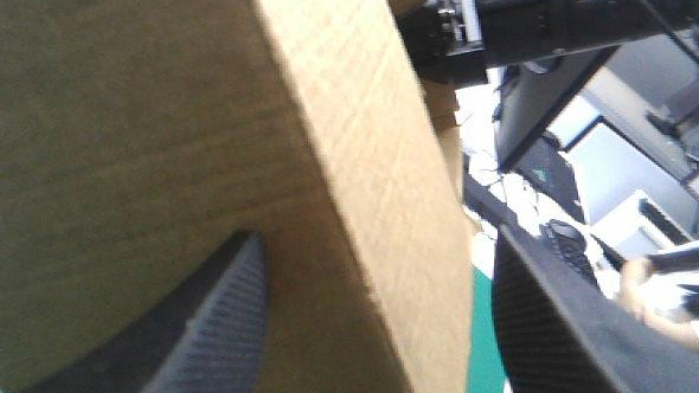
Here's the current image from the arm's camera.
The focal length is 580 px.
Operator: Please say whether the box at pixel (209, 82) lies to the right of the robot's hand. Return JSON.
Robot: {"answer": false}
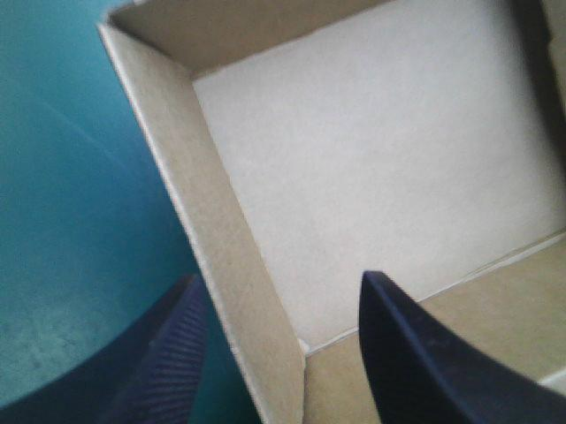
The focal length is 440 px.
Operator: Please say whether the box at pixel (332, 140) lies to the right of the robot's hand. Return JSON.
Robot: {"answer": true}
